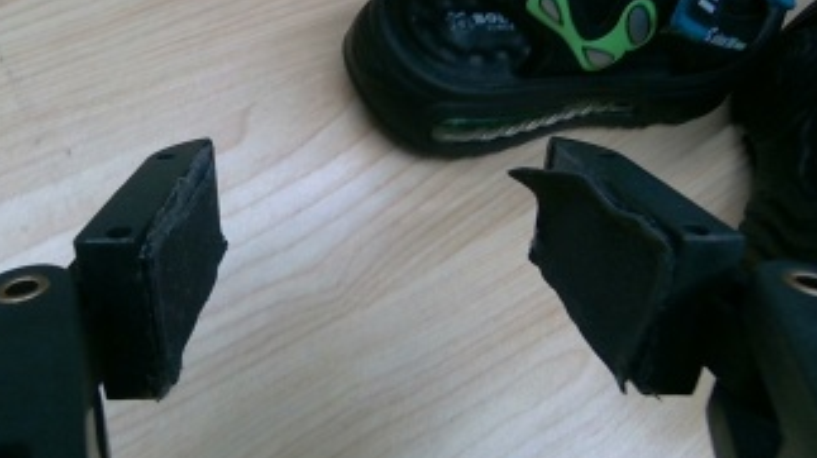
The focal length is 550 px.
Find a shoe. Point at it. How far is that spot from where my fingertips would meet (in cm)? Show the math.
Where the fingertips would meet: pixel (365, 168), depth ≈ 10.8 cm
Shoe: pixel (532, 41), depth ≈ 18.2 cm
Forward = object depth - fingertip depth = 18.2 - 10.8 = 7.4 cm
Right of the fingertips ≈ 5.8 cm
Down from the fingertips ≈ -4.5 cm
Distance = sqrt(forward^2 + right^2 + down^2) = sqrt(7.4^2 + 5.8^2 + (-4.5)^2) = 10.4 cm
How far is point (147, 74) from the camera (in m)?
0.204
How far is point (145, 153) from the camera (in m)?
0.188
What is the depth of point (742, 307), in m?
0.071
